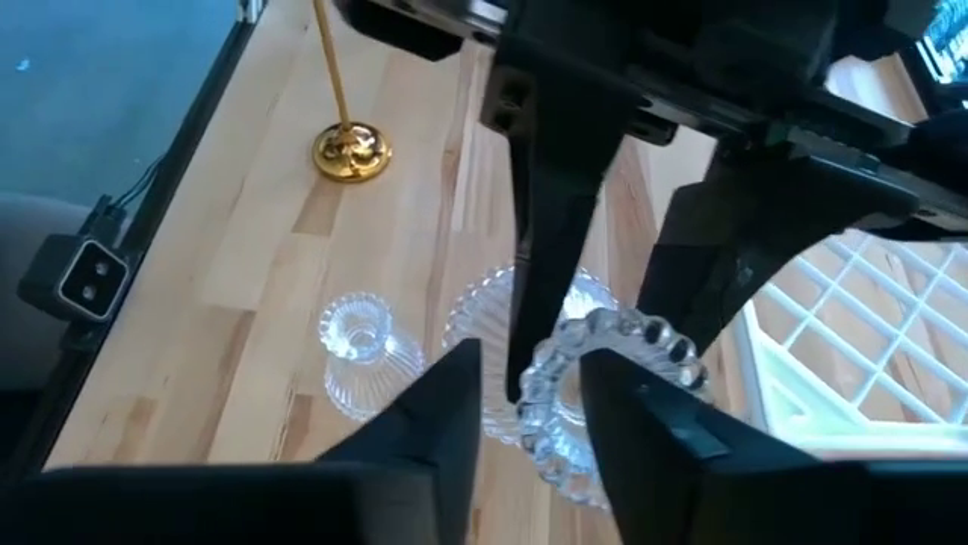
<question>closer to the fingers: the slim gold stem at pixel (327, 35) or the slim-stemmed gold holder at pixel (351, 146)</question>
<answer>the slim gold stem</answer>
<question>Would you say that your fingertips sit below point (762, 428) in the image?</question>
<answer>no</answer>
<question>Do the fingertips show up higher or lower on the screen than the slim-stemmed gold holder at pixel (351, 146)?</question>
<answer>lower</answer>
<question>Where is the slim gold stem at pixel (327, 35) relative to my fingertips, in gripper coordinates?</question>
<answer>4.9 inches to the left, 3.5 inches up and 10.7 inches forward</answer>
